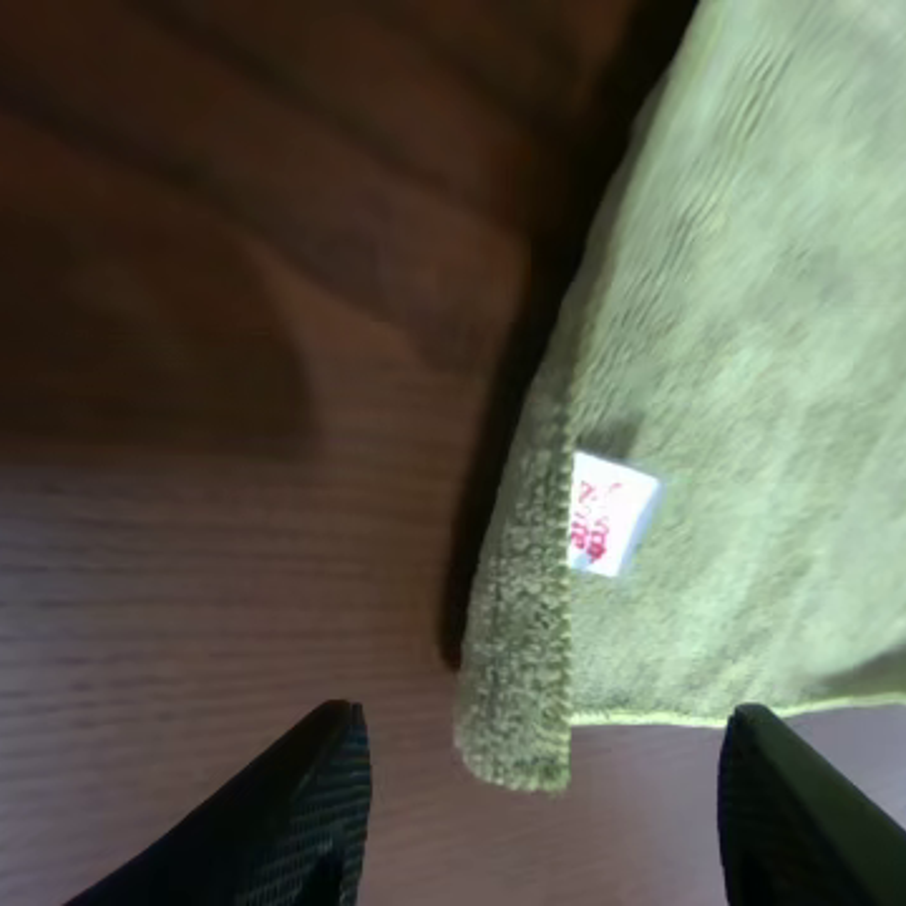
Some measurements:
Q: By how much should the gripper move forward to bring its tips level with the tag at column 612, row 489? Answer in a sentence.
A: Along the tool axis, the tag at column 612, row 489 sits beyond the tool tip by 7 centimeters.
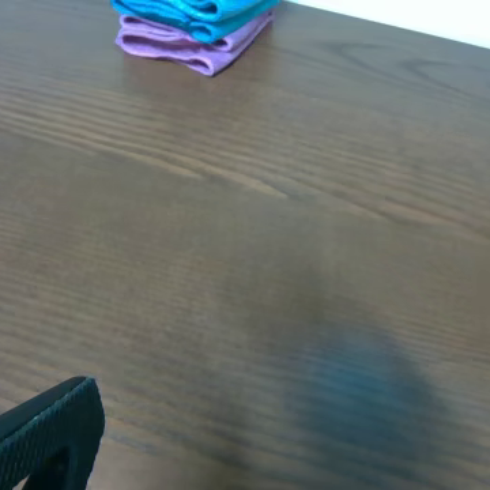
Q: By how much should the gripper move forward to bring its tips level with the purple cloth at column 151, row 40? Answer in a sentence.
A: Along the tool axis, the purple cloth at column 151, row 40 sits beyond the tool tip by 38 centimeters.
